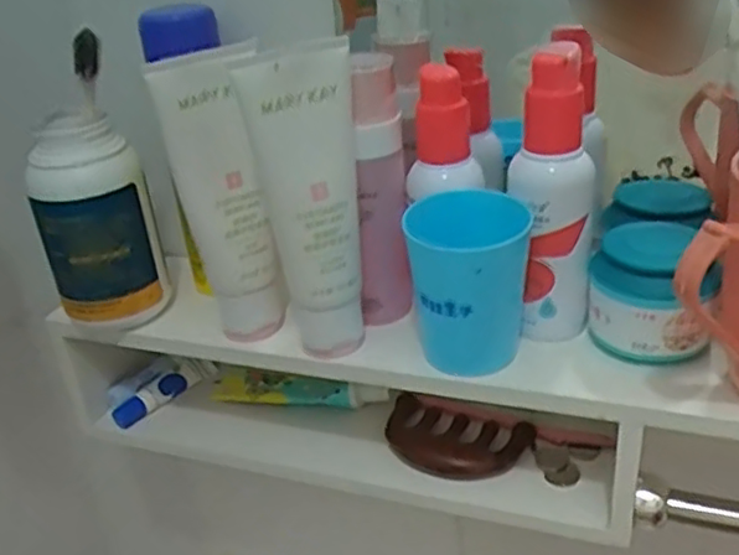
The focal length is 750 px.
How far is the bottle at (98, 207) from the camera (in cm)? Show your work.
Edges: (69, 112), (122, 328)
Actual size ≈ 13.2 cm
Size in pixels = √((122 − 69)² + (328 − 112)²) = 222 px
Distance from the camera = focal length × actual size / size in pixels = 750 × 13.2 / 222 = 44.6 cm
